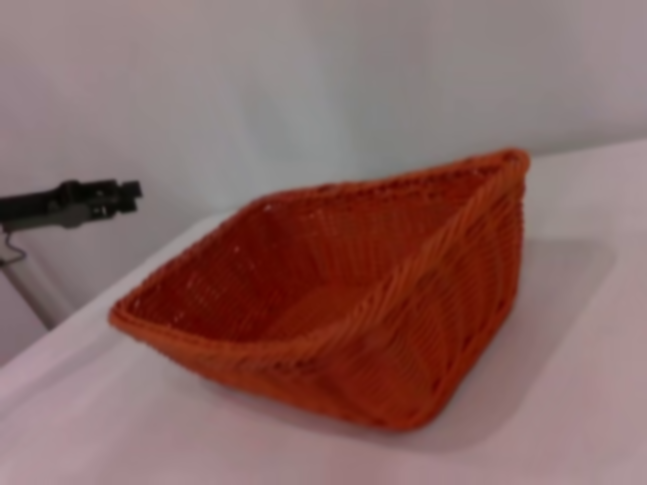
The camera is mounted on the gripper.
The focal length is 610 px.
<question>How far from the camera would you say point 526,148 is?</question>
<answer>around 23.8 inches</answer>
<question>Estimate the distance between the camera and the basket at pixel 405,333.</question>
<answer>around 11.3 inches</answer>
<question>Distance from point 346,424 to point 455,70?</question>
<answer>around 15.2 inches</answer>
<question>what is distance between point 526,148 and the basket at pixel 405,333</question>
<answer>around 14.9 inches</answer>
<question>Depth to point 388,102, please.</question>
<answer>around 26.2 inches</answer>
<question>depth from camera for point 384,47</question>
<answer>around 24.8 inches</answer>
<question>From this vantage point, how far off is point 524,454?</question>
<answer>around 11.0 inches</answer>
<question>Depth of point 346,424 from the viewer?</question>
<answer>around 13.8 inches</answer>
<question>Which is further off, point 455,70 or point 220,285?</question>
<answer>point 455,70</answer>
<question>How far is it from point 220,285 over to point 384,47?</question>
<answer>around 12.0 inches</answer>
